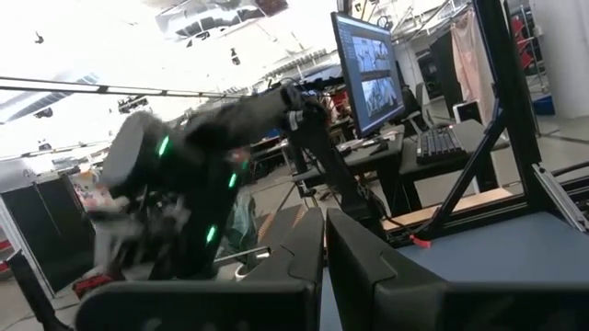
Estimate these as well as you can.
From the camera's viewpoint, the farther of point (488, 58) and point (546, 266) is point (488, 58).
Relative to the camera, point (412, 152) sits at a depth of 1.20 metres.
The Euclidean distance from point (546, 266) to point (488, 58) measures 0.40 metres.
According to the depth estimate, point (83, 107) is 4.45 metres from the camera.
